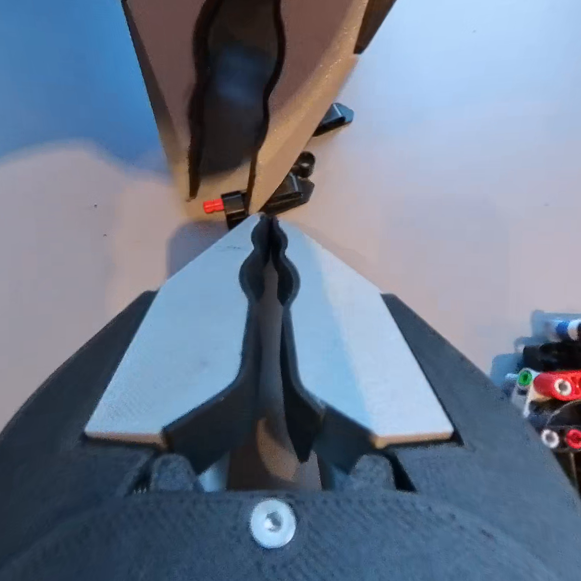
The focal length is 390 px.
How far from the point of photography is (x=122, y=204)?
0.486 feet

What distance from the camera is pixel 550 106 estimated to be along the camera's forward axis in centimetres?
17.4

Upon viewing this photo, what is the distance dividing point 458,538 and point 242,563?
0.089ft

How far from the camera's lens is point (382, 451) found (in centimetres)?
6.7

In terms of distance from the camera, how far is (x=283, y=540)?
2.14 inches

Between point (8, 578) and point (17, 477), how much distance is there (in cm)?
1.6

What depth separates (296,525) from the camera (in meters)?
0.053

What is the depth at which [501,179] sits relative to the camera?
167mm

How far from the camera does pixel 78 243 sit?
14.5cm

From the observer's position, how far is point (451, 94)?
17.0 cm

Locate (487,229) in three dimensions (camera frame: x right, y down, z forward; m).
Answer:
(0.081, -0.027, 0.163)

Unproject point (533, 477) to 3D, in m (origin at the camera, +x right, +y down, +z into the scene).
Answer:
(0.037, 0.028, 0.064)

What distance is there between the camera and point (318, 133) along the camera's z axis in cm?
15.9

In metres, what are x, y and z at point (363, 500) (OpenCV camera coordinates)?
(0.009, 0.028, 0.055)
